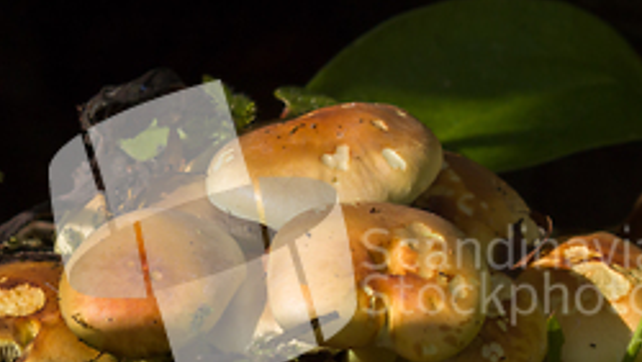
**the depth at the small mushroom near column 324, row 160 (millimeters)? No need to be exact.**
About 210 millimeters

